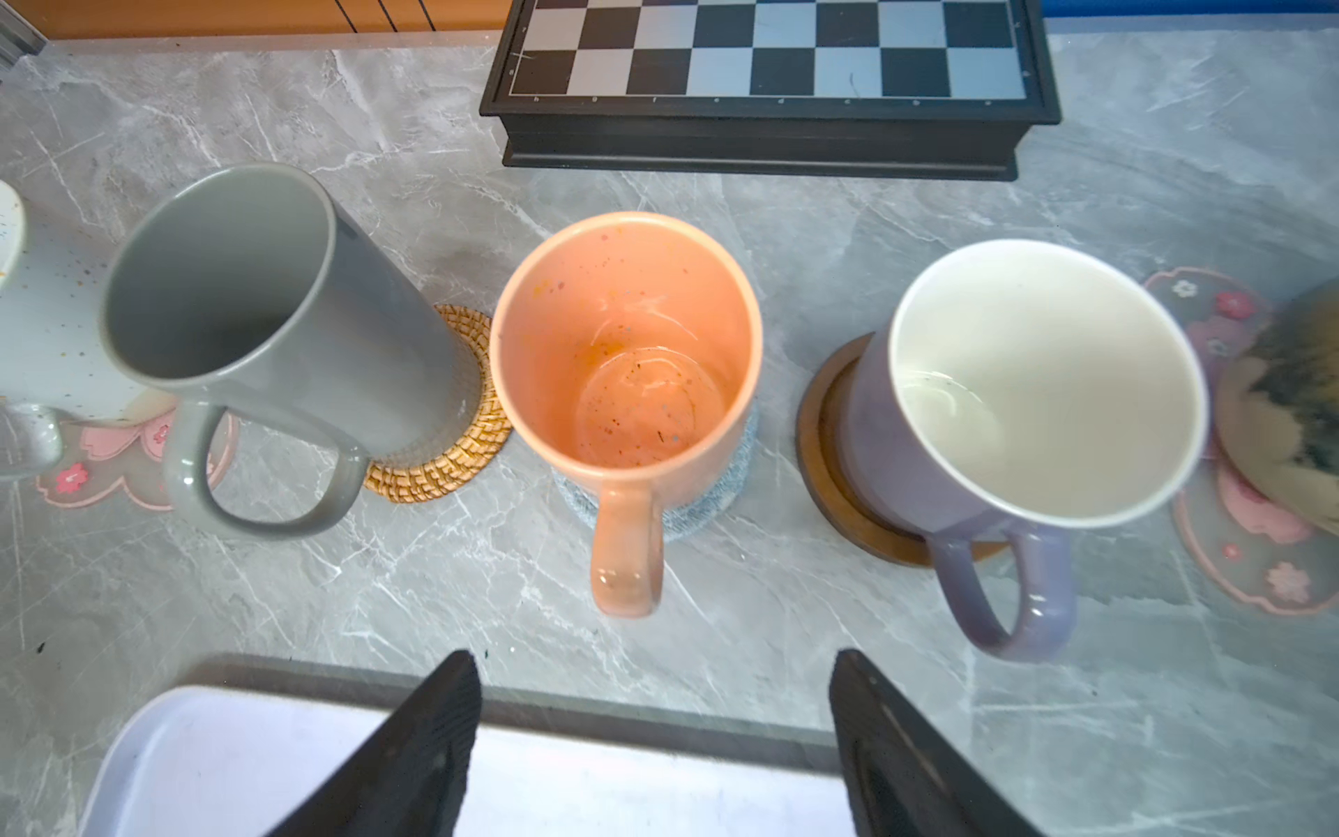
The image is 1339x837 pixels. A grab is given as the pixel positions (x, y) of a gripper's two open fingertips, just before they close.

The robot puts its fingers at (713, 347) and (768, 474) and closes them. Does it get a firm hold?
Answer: No

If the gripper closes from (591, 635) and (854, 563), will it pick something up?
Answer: No

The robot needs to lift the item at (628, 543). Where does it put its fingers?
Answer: [[550, 499], [779, 400]]

